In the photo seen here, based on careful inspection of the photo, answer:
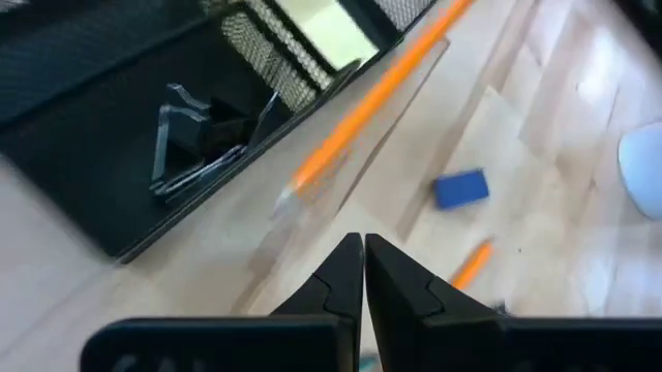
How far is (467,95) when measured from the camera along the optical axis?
0.254m

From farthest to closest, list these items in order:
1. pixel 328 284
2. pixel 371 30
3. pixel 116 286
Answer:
pixel 371 30 → pixel 116 286 → pixel 328 284

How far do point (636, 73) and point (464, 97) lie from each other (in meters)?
0.308

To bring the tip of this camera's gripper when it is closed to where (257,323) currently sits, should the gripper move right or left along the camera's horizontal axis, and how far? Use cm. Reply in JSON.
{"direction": "left", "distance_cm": 1.8}

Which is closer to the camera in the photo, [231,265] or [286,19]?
[231,265]

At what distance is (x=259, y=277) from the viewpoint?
15.8cm

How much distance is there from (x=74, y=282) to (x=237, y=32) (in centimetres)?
13.7

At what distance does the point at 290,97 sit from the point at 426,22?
14.3 cm

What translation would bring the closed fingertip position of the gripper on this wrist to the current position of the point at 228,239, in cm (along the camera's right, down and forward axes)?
(-5.9, 0.4, 4.6)

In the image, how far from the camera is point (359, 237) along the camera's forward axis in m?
0.102

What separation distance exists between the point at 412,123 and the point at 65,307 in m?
0.202

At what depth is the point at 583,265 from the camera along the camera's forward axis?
0.875 ft

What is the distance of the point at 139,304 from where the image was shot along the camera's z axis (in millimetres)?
135

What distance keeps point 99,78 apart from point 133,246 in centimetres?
7.4

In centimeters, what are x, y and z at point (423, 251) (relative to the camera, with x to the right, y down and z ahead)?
(5.4, 3.7, 20.2)

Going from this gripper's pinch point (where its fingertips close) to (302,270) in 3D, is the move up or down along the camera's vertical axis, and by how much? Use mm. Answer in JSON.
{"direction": "down", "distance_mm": 21}

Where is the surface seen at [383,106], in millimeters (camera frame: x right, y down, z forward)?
(32, -54, 217)

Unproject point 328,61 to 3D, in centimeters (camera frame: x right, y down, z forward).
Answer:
(-0.3, -7.7, 20.0)

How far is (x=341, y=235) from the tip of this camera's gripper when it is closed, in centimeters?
7.2

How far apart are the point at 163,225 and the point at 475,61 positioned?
0.255 metres

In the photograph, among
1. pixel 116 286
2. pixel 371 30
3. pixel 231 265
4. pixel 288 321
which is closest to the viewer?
pixel 288 321

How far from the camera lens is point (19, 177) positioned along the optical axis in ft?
0.419

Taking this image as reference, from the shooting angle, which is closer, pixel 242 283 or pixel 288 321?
pixel 288 321

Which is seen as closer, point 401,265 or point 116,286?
point 401,265

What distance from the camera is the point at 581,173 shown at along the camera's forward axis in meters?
0.297

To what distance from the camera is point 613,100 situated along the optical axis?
357mm

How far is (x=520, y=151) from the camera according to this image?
0.874ft
